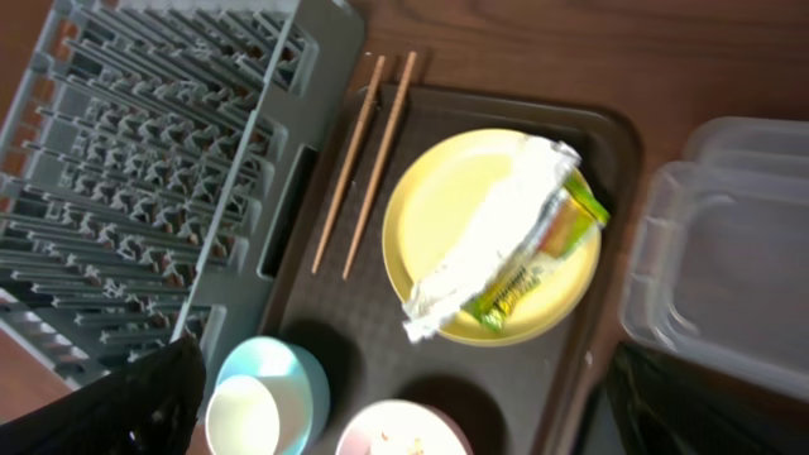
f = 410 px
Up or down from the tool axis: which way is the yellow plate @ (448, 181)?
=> To aim directly at the yellow plate @ (448, 181), the end effector must shift, in its own frame, down.
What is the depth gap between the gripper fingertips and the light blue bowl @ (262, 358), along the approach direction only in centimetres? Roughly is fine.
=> About 24 cm along the axis.
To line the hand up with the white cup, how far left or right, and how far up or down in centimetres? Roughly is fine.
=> Shift it 12 cm to the left and 22 cm down.
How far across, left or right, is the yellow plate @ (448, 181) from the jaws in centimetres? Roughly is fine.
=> Just about 4 cm to the right.
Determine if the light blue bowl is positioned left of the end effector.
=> yes
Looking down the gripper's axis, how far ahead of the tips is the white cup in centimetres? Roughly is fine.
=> Estimated 17 cm.
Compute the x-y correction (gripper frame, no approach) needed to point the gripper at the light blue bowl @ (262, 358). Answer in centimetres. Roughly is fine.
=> The in-plane displacement from the gripper axis to the light blue bowl @ (262, 358) amounts to 14 cm to the left and 21 cm down.
